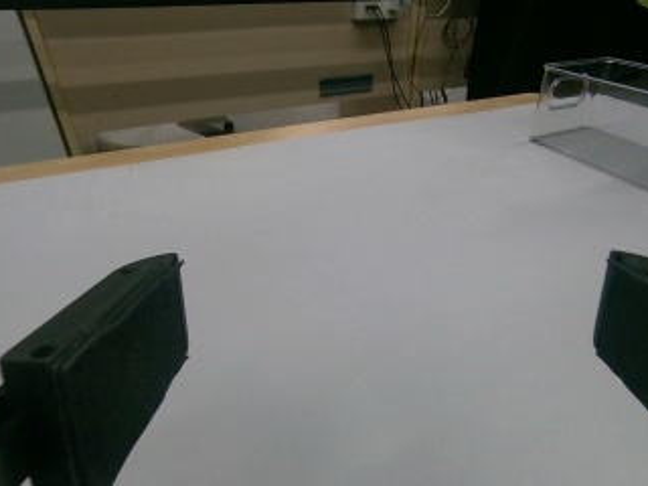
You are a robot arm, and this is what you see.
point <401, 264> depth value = 26.5 cm.
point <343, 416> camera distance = 17.8 cm.
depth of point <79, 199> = 33.6 cm.
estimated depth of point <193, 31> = 128.8 cm.
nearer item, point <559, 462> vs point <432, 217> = Point <559, 462>.
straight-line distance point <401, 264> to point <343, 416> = 11.1 cm.
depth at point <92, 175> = 37.1 cm.
